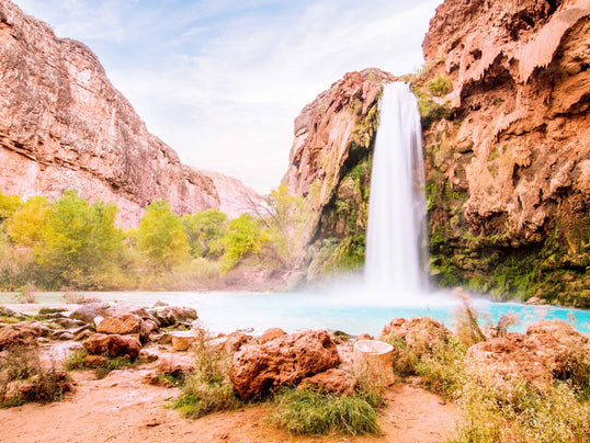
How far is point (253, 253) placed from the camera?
29.4 metres

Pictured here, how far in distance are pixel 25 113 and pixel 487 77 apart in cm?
4590

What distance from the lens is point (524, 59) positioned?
564 inches

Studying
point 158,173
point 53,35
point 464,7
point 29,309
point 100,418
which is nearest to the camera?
point 100,418

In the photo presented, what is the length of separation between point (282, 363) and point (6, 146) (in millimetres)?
43581

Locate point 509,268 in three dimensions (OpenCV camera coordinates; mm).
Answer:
(10990, 2370, 15914)

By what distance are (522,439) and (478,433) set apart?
323 mm

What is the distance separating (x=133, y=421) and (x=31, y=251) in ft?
76.4

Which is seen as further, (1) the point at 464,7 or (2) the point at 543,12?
(1) the point at 464,7

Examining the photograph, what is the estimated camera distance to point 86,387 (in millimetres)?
4261

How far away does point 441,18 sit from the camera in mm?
22423

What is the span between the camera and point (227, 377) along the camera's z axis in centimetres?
402

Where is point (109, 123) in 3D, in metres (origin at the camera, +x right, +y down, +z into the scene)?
(-30.00, -15.84, 46.49)

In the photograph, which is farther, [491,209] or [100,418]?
[491,209]

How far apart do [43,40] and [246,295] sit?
45104 millimetres

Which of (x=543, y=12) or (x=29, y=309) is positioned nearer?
(x=29, y=309)

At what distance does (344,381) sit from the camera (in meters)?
3.64

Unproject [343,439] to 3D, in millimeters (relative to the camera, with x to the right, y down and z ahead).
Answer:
(446, 2023, 2868)

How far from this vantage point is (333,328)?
9862mm

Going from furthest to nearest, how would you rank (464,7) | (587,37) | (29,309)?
(464,7), (587,37), (29,309)

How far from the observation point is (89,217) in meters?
22.4

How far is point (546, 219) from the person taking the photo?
13.7m

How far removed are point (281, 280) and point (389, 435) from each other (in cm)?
2610
